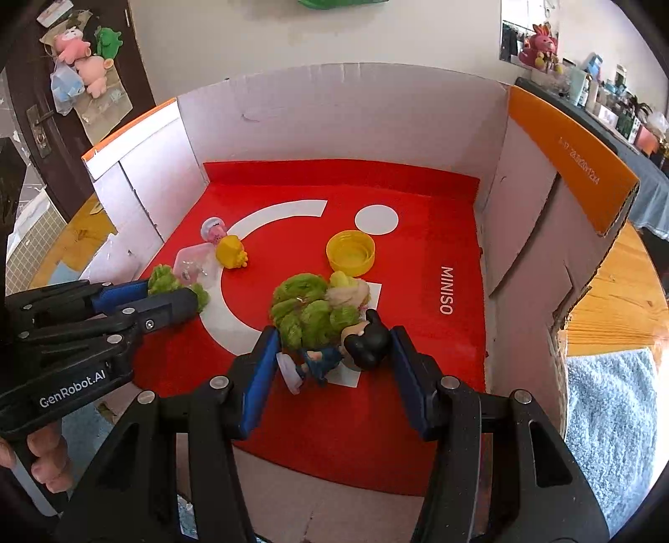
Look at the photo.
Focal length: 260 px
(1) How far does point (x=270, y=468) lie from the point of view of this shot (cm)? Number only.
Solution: 8.5
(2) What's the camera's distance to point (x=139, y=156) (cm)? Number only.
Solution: 15.5
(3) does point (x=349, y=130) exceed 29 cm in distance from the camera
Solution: no
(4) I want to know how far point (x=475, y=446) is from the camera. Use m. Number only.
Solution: 0.045
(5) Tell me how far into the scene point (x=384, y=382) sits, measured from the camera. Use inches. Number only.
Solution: 4.4
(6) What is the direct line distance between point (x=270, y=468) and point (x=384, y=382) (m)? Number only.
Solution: 0.068
